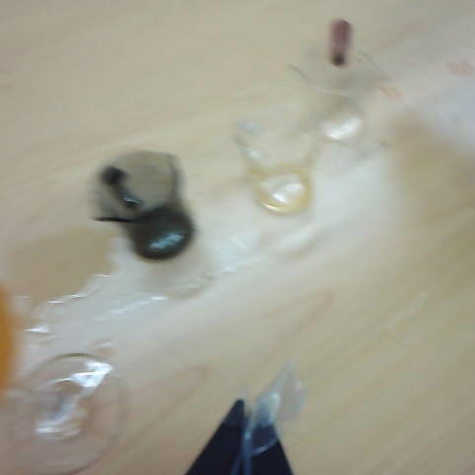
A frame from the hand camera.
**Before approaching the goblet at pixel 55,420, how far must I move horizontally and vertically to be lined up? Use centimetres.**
14.0 cm to the left and 15.7 cm down.

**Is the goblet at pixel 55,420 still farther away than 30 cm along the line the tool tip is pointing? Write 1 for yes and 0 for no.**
0

